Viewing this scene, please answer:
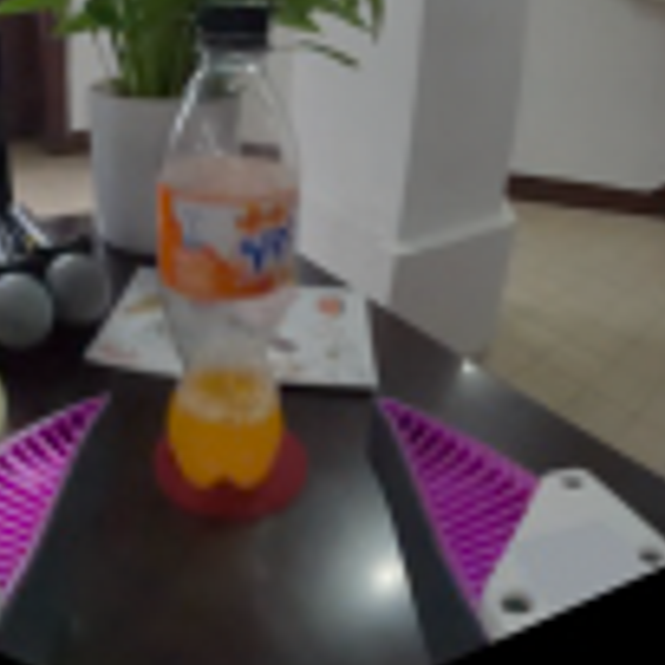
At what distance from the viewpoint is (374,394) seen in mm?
405

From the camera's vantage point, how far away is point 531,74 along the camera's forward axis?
280.7 centimetres

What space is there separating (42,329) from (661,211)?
11.560 feet

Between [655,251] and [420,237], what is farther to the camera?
[655,251]

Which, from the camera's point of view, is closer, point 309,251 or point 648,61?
point 309,251

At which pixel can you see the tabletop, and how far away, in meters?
[224, 616], 0.243 meters

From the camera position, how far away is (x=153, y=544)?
0.893ft

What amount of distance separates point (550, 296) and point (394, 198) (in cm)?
113.8

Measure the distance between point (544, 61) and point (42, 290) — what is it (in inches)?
122.30

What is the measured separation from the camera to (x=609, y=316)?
6.541ft

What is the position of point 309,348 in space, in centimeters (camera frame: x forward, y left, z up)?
(43.9, 1.7, -1.3)

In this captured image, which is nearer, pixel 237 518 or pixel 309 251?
pixel 237 518

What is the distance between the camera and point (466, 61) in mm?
1146

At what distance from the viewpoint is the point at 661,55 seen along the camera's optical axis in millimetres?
2544

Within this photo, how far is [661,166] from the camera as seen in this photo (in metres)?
2.876

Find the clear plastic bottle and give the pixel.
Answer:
[231, 270]

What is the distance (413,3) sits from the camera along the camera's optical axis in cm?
100.7

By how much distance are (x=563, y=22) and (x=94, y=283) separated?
309.8 cm

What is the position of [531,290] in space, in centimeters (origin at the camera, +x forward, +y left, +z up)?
(213.7, -77.8, 12.8)
